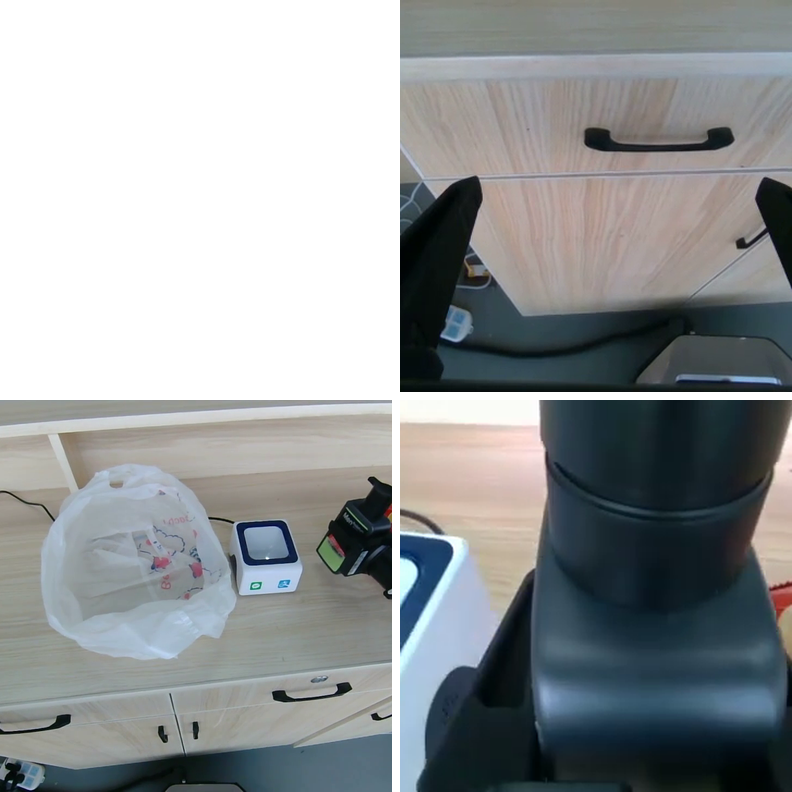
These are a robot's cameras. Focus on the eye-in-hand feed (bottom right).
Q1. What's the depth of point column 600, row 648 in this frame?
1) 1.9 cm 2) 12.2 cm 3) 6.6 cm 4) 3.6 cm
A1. 3

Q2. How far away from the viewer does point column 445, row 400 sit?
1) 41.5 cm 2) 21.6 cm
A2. 1

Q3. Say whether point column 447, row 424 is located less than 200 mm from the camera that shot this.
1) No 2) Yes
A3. 1

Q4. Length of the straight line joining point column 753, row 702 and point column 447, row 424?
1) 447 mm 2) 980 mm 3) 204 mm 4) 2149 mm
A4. 1

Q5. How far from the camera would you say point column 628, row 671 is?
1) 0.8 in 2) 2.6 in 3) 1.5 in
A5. 2

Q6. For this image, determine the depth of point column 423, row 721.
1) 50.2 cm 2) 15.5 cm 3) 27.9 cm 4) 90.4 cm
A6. 2

